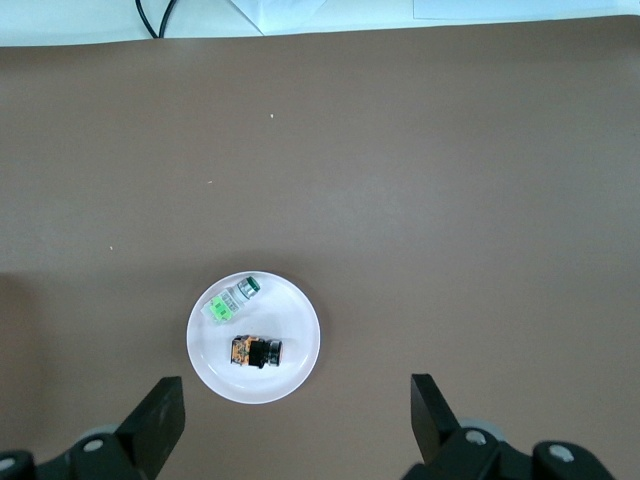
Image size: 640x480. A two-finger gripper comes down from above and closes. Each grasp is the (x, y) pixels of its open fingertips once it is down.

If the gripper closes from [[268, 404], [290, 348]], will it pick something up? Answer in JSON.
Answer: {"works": false, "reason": "slips"}

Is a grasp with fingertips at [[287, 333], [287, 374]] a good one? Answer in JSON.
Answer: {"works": false, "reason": "slips"}

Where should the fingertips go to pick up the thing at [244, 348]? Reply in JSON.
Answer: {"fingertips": [[255, 370], [260, 329]]}

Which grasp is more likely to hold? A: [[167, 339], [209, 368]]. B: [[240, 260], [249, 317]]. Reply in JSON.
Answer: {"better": "B", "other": "slips"}

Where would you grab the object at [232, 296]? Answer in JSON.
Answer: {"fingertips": [[191, 298], [235, 325]]}

